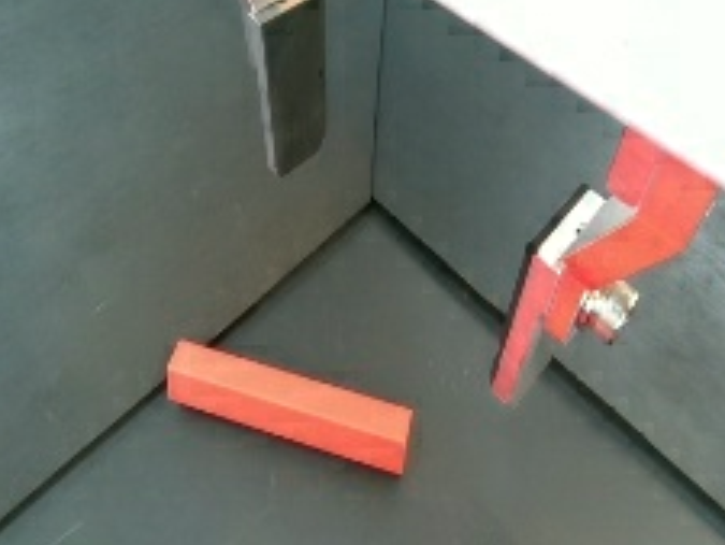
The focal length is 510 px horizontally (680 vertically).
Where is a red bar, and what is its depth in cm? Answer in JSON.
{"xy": [246, 391], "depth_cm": 30.0}
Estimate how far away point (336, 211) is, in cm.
39.1
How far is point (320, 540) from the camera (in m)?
0.289
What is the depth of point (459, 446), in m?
0.316
